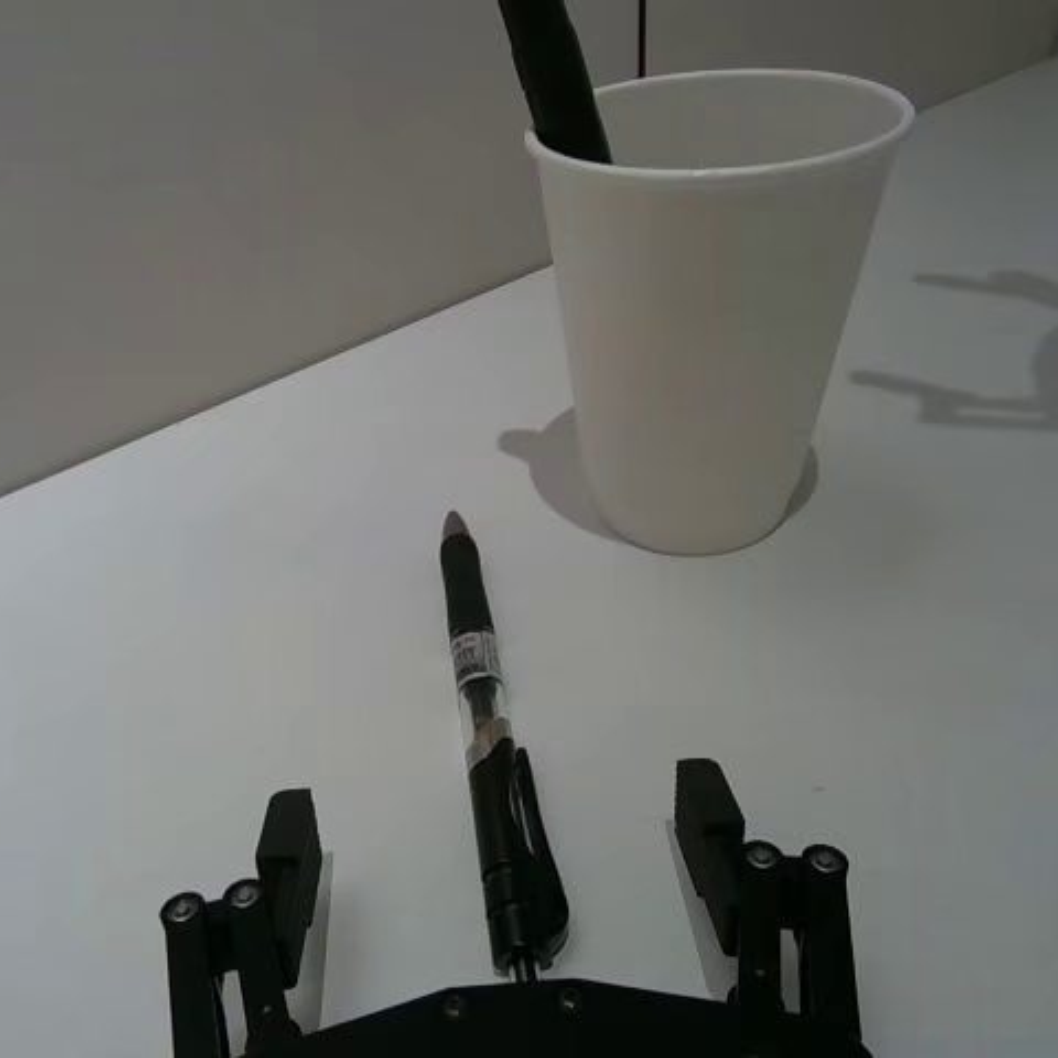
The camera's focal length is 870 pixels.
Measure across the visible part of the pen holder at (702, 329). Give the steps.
Physical size: about 12.2 cm
Edge pixels: (710, 74), (785, 506)
Size in pixels = sqrt((785 - 710)^2 + (506 - 74)^2) = 438 px
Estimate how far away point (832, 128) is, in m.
0.221
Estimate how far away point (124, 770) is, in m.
0.213
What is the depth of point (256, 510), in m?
0.290
